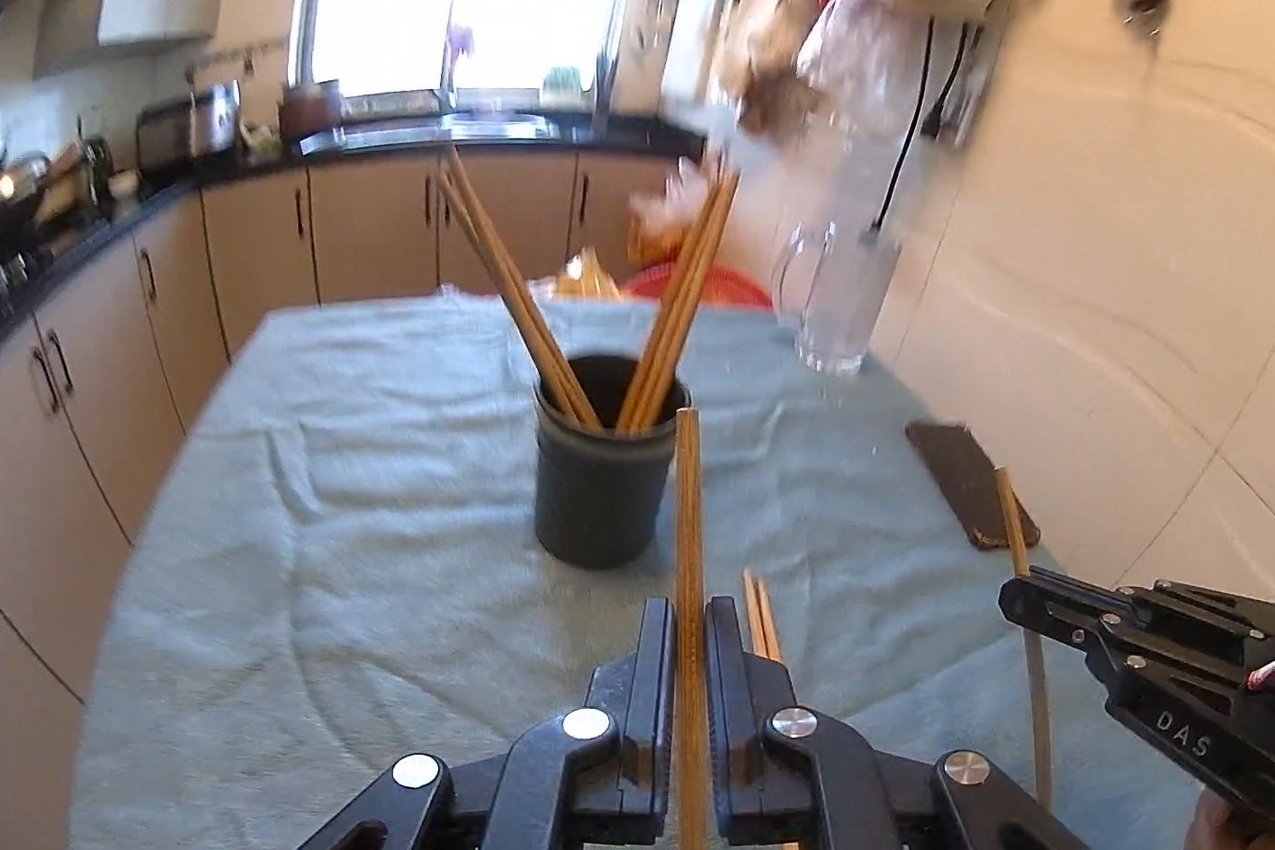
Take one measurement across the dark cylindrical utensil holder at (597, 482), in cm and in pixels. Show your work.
Physical span ≈ 12.3 cm
Edges: (567, 562), (623, 355)
Span in pixels = √((623 - 567)² + (562 - 355)²) = 214 px
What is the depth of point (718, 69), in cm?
101.0
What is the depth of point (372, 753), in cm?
20.0
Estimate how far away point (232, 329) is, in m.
1.18
